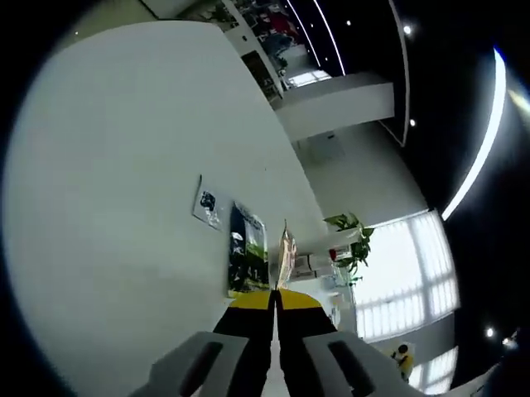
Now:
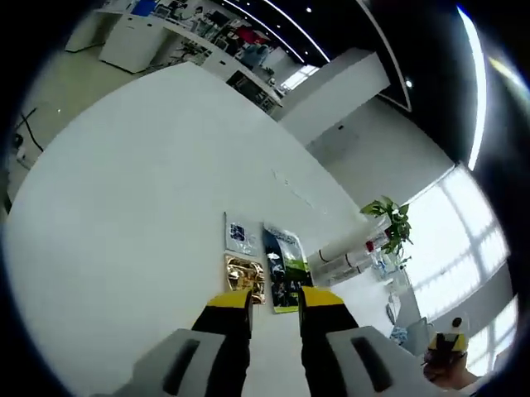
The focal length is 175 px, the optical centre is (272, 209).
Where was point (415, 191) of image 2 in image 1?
[383, 219]
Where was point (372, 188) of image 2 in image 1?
[341, 203]
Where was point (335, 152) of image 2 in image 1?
[317, 159]
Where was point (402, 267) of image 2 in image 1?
[351, 284]
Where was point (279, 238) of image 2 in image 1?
[246, 219]
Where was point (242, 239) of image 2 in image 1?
[211, 209]
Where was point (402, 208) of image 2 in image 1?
[366, 230]
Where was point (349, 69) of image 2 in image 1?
[361, 88]
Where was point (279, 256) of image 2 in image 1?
[243, 238]
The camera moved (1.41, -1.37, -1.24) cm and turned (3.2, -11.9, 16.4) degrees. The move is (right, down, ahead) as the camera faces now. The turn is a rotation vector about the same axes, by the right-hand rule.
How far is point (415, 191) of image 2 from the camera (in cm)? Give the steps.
Match in image 1: (383, 219)
Lens distortion: too large to triangulate
Depth by eye ≈ 190.2 cm
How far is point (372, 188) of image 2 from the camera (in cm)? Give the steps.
Match in image 1: (341, 203)
Lens distortion: too large to triangulate
Depth by eye ≈ 238.7 cm
